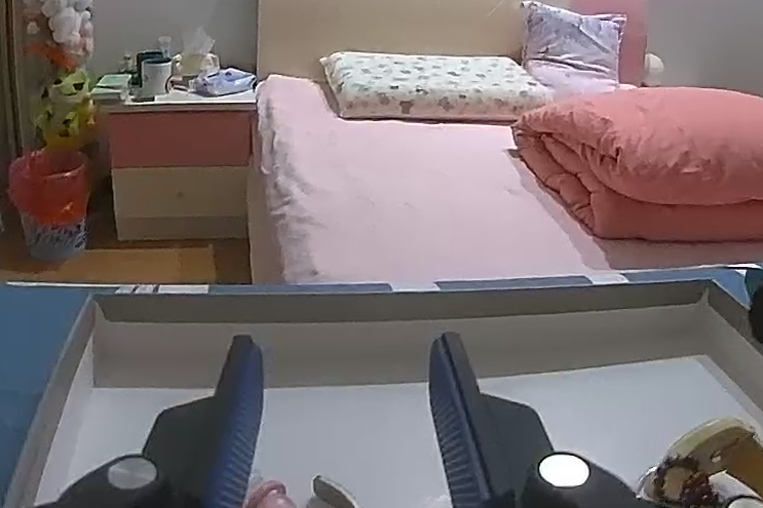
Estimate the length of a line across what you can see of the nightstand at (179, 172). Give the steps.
True size ≈ 45.2 cm
Edges: (178, 90), (180, 238)
Size in pixels = √((180 - 178)² + (238 - 90)²) = 148 px
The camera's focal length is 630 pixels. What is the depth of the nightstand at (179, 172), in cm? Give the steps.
Depth = focal length · true size / size in pixels = 630 · 45.2 / 148 = 192.4 cm
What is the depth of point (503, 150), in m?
1.568
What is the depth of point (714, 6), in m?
2.284
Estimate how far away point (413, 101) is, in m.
1.712
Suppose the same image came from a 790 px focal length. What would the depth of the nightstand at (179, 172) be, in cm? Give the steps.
Depth = focal length · true size / size in pixels = 790 · 45.2 / 148 = 241.3 cm
